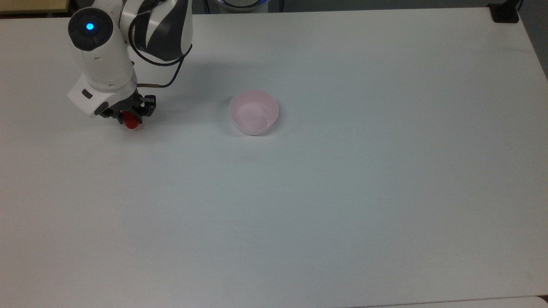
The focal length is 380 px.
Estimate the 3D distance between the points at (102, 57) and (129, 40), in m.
0.084
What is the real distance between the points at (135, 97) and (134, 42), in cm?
15.0
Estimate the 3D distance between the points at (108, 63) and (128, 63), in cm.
5.3
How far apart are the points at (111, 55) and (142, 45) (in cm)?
7.7
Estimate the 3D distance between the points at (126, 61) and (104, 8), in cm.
9.1
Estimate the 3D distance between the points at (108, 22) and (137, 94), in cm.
22.3
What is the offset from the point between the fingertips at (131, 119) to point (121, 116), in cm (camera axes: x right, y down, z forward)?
-1.8, -0.5, -1.1
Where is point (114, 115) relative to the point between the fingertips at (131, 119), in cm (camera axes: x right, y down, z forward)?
-1.6, -0.4, -5.7
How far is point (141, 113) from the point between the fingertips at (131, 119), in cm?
6.0
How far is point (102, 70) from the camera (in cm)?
63.5
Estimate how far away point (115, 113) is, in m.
0.847
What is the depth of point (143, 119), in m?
0.917
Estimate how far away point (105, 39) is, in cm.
59.3
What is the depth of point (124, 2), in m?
0.649
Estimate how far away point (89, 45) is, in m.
0.590
